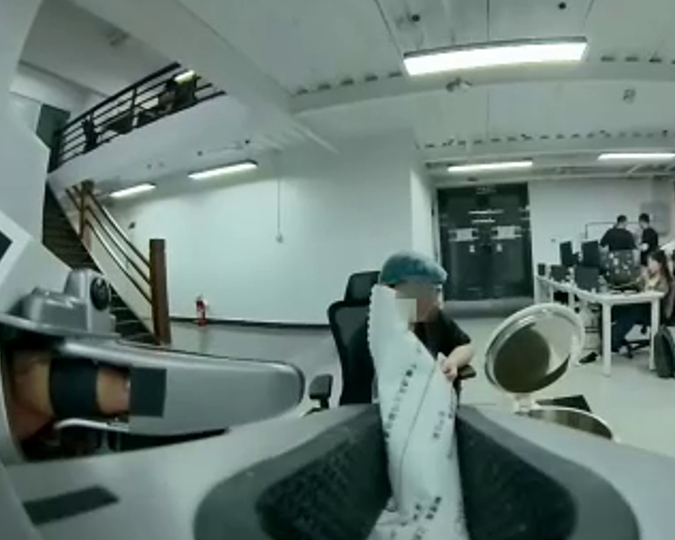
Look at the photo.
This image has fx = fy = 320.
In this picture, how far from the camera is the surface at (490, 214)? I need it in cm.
around 442.3 cm
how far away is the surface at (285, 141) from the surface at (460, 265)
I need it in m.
around 3.116 m
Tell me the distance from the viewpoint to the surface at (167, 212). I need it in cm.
around 549.8 cm
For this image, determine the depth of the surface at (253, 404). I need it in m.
around 0.138 m
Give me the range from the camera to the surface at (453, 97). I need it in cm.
around 289.8 cm
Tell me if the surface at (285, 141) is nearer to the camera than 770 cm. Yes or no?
yes
